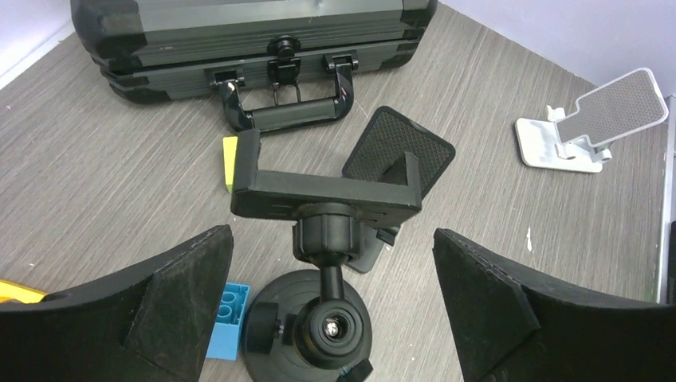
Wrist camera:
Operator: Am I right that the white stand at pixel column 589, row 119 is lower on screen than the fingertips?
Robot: No.
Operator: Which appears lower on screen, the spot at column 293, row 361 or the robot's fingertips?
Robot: The spot at column 293, row 361 is lower in the image.
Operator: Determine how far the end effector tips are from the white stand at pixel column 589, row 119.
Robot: About 37.4 cm from the white stand at pixel column 589, row 119.
